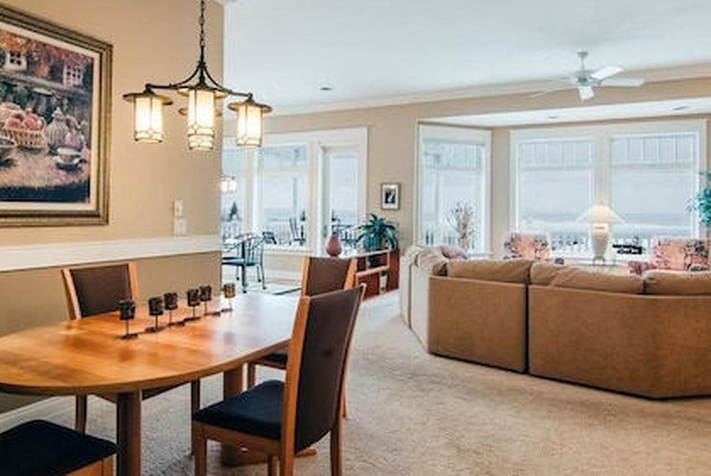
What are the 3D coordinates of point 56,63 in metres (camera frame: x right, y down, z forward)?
(-1.63, -0.96, 2.87)

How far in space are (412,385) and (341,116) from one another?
5.49 meters

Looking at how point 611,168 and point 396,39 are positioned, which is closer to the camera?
point 396,39

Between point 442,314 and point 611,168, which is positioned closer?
point 442,314

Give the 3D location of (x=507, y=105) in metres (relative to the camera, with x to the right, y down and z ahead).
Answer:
(2.08, -1.81, 7.02)

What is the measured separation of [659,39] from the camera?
5.01 m

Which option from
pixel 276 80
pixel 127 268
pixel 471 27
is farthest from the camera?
pixel 276 80

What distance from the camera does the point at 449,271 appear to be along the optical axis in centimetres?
426

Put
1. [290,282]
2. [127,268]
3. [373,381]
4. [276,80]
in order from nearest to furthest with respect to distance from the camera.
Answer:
[127,268] → [373,381] → [276,80] → [290,282]

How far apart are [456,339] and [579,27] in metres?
3.09

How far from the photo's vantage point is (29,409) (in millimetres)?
2930

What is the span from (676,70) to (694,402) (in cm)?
439

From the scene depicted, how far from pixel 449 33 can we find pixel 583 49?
1.54 meters

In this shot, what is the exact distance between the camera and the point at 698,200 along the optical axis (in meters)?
6.74

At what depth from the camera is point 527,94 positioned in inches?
270

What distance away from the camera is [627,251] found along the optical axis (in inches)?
283

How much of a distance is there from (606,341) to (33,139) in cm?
362

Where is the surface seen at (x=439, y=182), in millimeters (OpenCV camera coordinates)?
(1294, -867, 7971)

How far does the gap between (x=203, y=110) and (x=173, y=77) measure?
1.68 meters

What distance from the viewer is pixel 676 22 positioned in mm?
4550

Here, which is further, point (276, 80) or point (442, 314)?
point (276, 80)

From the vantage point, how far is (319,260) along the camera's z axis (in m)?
3.26

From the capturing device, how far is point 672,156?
7.14m
